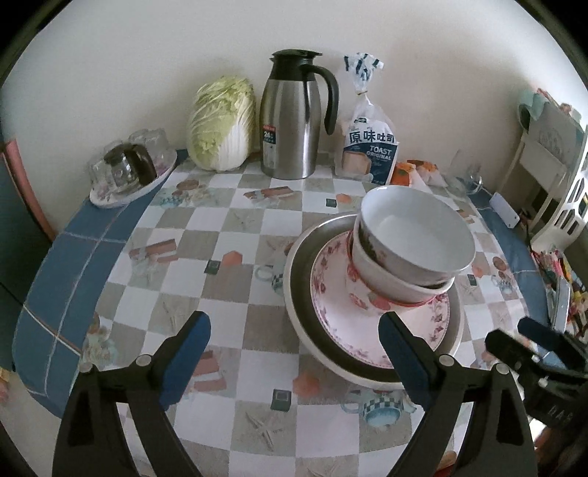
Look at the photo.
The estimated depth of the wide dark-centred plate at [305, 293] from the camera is 227 mm.
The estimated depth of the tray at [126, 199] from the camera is 397 mm.
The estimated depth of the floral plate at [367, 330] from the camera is 233 mm.
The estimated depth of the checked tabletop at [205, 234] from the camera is 352 mm.
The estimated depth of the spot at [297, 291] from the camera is 226 mm.
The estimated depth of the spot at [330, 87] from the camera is 301 mm.
